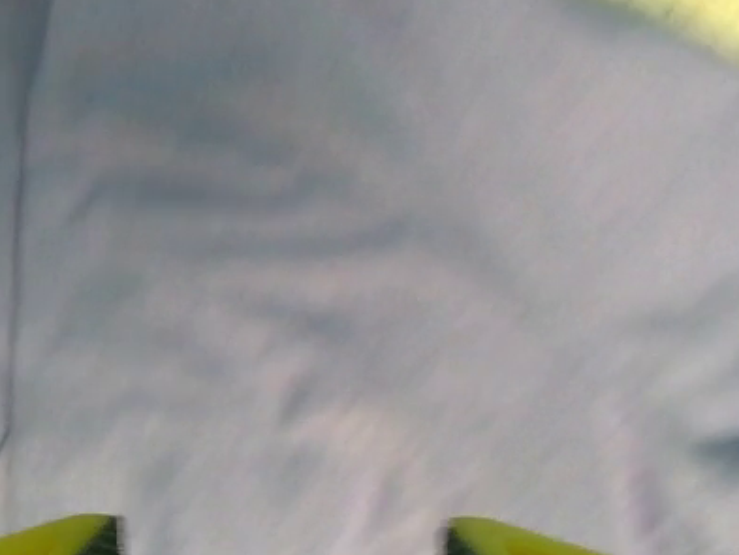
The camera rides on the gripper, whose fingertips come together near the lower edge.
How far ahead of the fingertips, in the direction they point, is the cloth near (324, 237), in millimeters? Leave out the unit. 93
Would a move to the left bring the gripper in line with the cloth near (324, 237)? No
